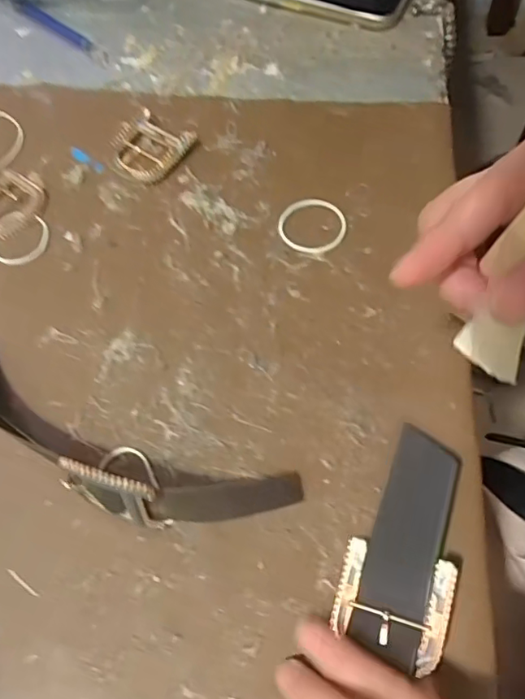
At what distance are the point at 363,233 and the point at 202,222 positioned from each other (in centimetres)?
10.0

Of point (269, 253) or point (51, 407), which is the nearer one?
point (51, 407)

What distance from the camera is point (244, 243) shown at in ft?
1.121

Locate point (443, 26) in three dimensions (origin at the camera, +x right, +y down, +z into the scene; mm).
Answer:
(136, -243, 434)

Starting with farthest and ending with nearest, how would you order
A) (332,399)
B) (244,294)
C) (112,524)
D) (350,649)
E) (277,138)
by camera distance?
(277,138) > (244,294) > (332,399) > (112,524) > (350,649)

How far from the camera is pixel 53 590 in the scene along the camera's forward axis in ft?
0.824

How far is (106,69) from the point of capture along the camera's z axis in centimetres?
42.7

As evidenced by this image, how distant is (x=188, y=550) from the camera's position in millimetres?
259

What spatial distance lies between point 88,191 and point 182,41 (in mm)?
161

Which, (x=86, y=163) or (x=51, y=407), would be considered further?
(x=86, y=163)

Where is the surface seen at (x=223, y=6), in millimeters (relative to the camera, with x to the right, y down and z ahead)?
(-31, -275, 457)

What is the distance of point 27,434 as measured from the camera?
0.288 m

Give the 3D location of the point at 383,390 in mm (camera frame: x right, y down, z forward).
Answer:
(64, 22, 293)

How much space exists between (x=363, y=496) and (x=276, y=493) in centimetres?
4.2

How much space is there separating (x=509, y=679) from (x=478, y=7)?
160.5 cm

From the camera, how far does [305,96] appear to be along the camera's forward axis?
1.318 ft

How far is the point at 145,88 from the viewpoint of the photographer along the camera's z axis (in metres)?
0.414

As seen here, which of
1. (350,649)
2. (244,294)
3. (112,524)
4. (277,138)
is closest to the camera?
(350,649)

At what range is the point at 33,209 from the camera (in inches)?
14.17

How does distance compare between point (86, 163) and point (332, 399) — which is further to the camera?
point (86, 163)

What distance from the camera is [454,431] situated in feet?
0.924

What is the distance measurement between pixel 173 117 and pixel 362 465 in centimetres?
27.2

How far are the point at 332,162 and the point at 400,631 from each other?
27.4 cm
